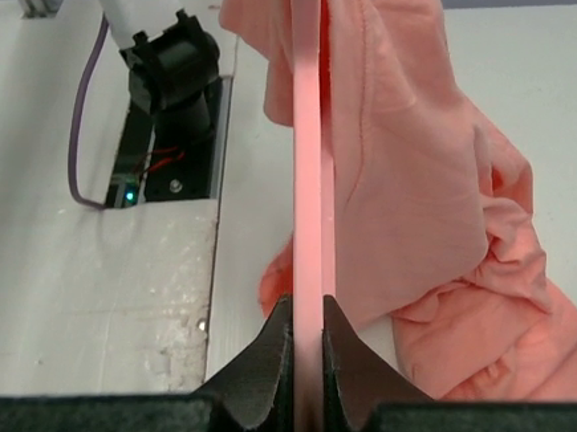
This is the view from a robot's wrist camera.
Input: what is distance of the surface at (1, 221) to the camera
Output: 0.57 meters
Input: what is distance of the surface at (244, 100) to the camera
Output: 0.66 meters
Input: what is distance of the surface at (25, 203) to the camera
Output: 0.58 meters
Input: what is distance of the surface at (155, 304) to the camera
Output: 0.50 meters
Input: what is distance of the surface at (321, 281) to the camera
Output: 0.12 meters
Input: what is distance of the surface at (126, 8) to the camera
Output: 0.47 meters
